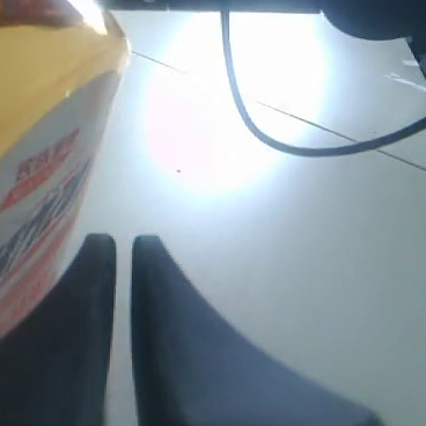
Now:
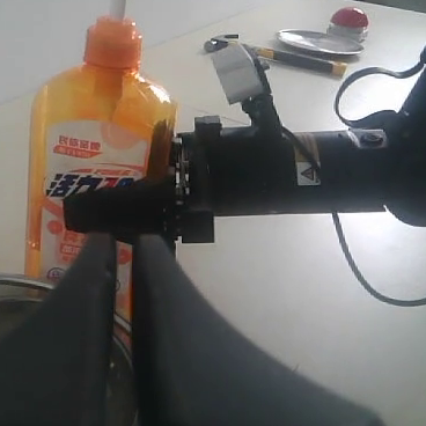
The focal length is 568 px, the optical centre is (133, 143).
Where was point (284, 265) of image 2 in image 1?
[242, 288]
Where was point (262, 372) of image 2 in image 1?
on the gripper
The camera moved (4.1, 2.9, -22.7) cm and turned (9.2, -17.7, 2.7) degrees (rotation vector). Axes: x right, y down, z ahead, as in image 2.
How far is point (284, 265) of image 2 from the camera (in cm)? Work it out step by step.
Same point in image 1: (242, 288)
Lens distortion: small
Without the rotation = (242, 288) rotated by (-9.2, 17.7, -2.7) degrees = (467, 405)
Parallax in x = 467 − 284 = 183 px
Pixels from centre = 467 − 133 = 334 px
Depth = (focal length × move right − pixels from centre × move ahead) ÷ parallax = (568 × 4.1 − 334 × (-22.7)) ÷ 183 = (2328.8 − (-7581.8)) ÷ 183 = 9910.6 ÷ 183 = 54.2 cm
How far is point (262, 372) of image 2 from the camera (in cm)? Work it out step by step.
Same point in image 1: it moves with the camera, so can't triangulate
Depth by eye ≈ 6.7 cm
